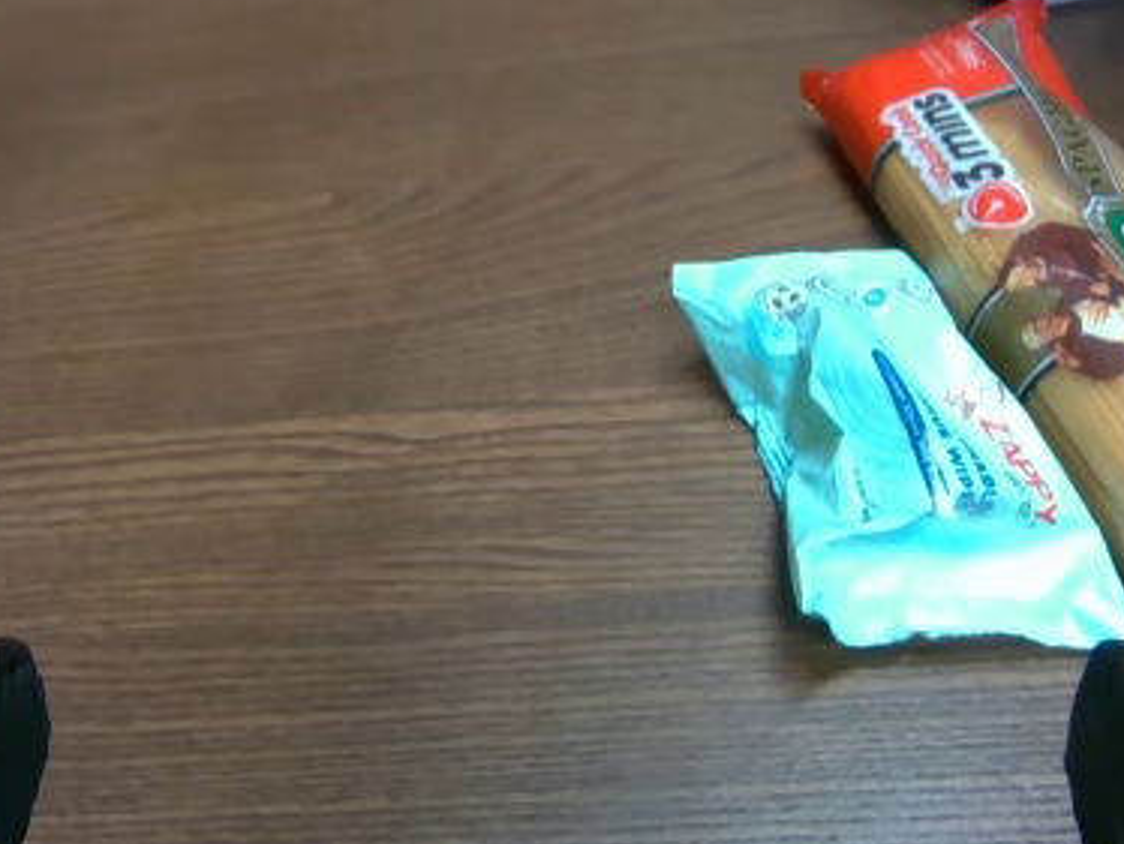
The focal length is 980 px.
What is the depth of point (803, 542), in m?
0.236
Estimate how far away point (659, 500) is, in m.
0.278
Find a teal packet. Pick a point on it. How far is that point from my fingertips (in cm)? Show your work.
Where the fingertips would meet: pixel (529, 697), depth ≈ 9.5 cm
Teal packet: pixel (945, 539), depth ≈ 23.4 cm
Forward = object depth − fingertip depth = 23.4 − 9.5 = 13.9 cm
Right of the fingertips ≈ 9.9 cm
Down from the fingertips ≈ 1.1 cm
Total distance = √(forward² + right² + down²) = √(13.9² + 9.9² + 1.1²) = 17.1 cm
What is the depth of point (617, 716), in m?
0.235
